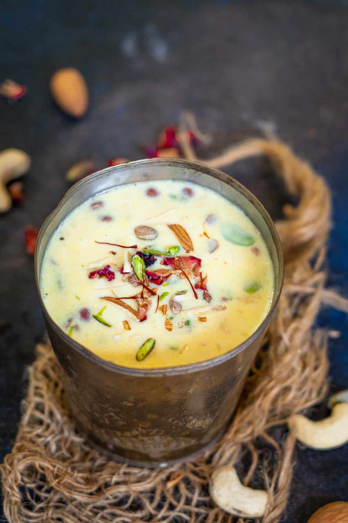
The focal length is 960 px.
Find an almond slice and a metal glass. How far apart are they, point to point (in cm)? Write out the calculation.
Almond slice: pixel (122, 305), depth ≈ 31.6 cm
Metal glass: pixel (156, 392), depth ≈ 29.9 cm
Difference in the image plane ≈ 2.9 cm
Depth difference = 31.6 - 29.9 = 1.7 cm
Total distance = √(difference in the image plane² + depth difference²) = √(2.9² + 1.7²) = 3.4 cm
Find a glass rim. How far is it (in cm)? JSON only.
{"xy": [178, 367], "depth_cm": 28.8}
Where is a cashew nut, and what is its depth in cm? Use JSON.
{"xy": [236, 494], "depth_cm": 33.4}
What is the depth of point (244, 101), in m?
0.483
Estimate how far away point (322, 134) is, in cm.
46.8
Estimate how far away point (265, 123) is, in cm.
47.3
